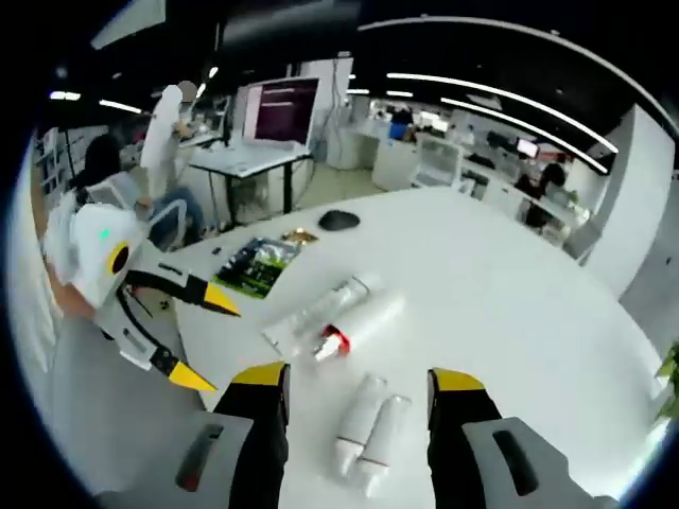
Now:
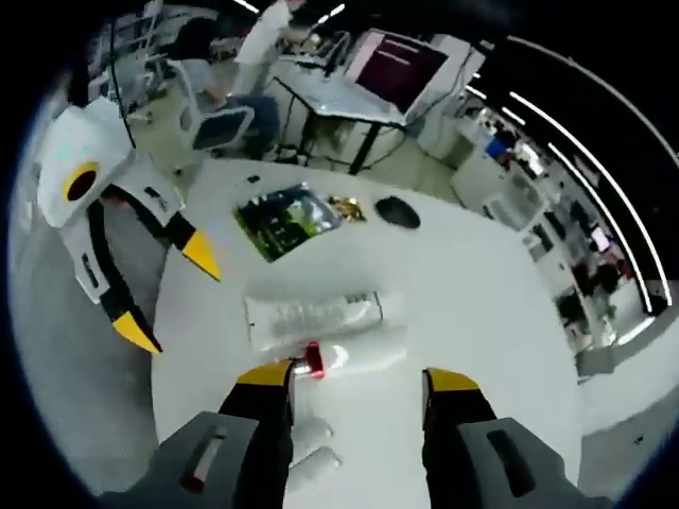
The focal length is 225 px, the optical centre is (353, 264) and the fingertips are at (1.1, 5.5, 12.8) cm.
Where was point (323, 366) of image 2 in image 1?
[346, 337]
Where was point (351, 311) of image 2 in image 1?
[341, 295]
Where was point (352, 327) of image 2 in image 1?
[348, 304]
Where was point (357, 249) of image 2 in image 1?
[323, 259]
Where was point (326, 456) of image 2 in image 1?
[392, 402]
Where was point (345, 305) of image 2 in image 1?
[335, 293]
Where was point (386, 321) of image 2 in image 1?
[373, 290]
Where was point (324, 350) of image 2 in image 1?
[337, 326]
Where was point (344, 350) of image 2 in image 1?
[352, 321]
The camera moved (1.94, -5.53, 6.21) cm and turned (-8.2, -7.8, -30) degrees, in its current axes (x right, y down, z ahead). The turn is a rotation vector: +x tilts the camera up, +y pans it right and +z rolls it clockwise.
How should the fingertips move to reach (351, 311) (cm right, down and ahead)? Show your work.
In image 1: (341, 295)
Lens distortion: small
Corrected for the turn = (341, 295) rotated by (8.2, 7.8, 30) degrees = (365, 262)
Disparity in y = 262 - 311 = -49 px
Pixels from centre = 262 - 264 = -2 px
Depth = (focal length · move down - pixels from centre · move ahead) / disparity = (225 · (-5.53) - (-2) · 6.21) / (-49) = (-1244.25 - (-12.42)) / (-49) = -1231.83 / (-49) = 25.1 cm
Right of the camera = (x - centre x) · depth / focal length = (351 - 353) · 25.1 / 225 = -0.2 cm
Down from the camera = (y - centre y) · depth / focal length = (311 - 264) · 25.1 / 225 = 5.2 cm
From the fingertips = (right, down, depth) - fingertips = (-0.2, 5.2, 25.1) - (1.1, 5.5, 12.8) = (-1.3, -0.3, 12.3) cm
Between the fingers? no
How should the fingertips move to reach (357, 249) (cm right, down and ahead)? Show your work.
In image 1: (323, 259)
Lens distortion: small
Corrected for the turn = (323, 259) rotated by (8.2, 7.8, 30) degrees = (367, 221)
Disparity in y = 221 - 249 = -28 px
Pixels from centre = 221 - 264 = -43 px
Depth = (focal length · move down - pixels from centre · move ahead) / disparity = (225 · (-5.53) - (-43) · 6.21) / (-28) = (-1244.25 - (-267.03)) / (-28) = -977.22 / (-28) = 34.9 cm
Right of the camera = (x - centre x) · depth / focal length = (357 - 353) · 34.9 / 225 = 0.6 cm
Down from the camera = (y - centre y) · depth / focal length = (249 - 264) · 34.9 / 225 = -2.3 cm
From the fingertips = (right, down, depth) - fingertips = (0.6, -2.3, 34.9) - (1.1, 5.5, 12.8) = (-0.5, -7.8, 22.1) cm
Between the fingers? no
